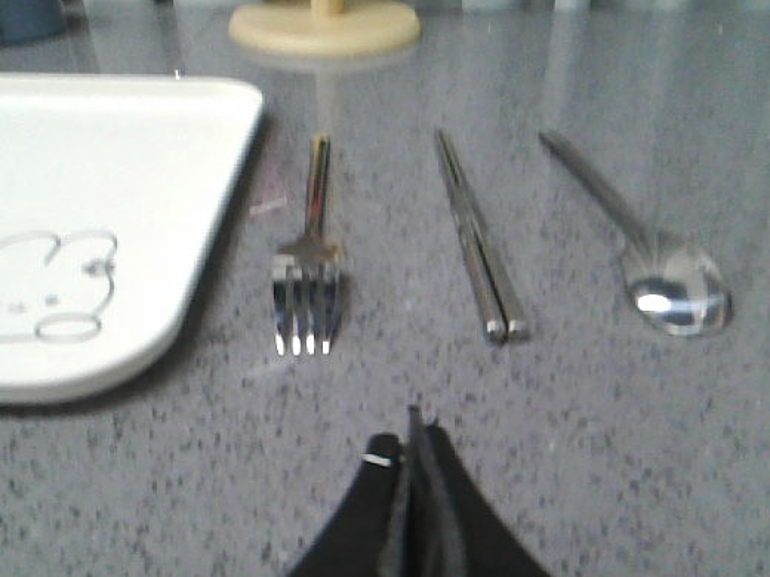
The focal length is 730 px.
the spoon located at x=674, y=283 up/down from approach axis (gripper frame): down by 2.2 cm
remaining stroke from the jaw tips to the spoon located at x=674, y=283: 15.6 cm
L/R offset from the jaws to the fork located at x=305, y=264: left by 3.6 cm
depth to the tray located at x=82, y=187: 33.1 cm
